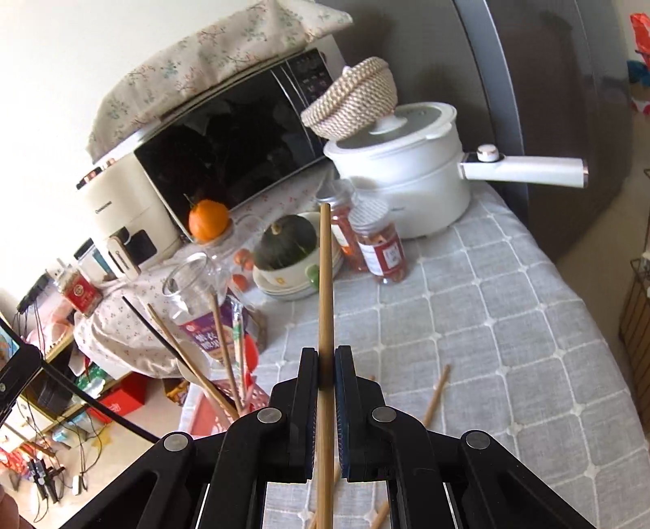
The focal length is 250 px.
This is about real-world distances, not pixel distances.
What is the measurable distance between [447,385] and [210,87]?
0.65 metres

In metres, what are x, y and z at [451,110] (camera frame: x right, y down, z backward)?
(0.204, -0.265, -0.404)

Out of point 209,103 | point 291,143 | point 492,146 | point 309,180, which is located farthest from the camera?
point 309,180

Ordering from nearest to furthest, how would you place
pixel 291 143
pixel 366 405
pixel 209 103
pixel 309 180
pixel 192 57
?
pixel 366 405, pixel 192 57, pixel 209 103, pixel 291 143, pixel 309 180

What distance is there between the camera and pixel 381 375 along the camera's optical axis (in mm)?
343

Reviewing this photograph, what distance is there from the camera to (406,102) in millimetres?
658

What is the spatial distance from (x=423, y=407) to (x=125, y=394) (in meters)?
1.05

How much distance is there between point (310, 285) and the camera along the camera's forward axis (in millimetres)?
474

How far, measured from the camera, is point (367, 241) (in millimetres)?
407

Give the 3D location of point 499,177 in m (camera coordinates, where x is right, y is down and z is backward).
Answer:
(0.266, -0.147, -0.385)

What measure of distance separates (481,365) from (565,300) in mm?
145

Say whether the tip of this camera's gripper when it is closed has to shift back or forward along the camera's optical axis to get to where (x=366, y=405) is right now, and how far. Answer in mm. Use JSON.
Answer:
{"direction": "back", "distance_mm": 45}

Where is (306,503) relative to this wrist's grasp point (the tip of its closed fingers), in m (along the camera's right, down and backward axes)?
(-0.022, 0.208, -0.120)

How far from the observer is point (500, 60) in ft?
1.11

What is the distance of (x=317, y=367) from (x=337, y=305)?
1.155 feet

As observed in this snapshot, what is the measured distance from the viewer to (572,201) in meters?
0.56

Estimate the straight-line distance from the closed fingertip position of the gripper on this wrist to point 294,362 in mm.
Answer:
299

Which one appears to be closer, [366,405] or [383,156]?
[366,405]

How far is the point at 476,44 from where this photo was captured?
0.35 m

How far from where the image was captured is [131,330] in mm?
662

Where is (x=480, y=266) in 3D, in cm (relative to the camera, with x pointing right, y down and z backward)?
(22.5, -1.0, -39.3)

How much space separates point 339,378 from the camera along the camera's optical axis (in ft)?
0.32

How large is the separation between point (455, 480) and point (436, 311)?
0.34 meters

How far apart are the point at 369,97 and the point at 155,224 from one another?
57.6 centimetres

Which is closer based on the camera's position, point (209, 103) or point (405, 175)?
point (405, 175)

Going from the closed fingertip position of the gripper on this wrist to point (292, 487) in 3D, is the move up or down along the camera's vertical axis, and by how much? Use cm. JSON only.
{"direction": "down", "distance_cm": 20.2}

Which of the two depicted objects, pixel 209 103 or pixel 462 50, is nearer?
pixel 462 50
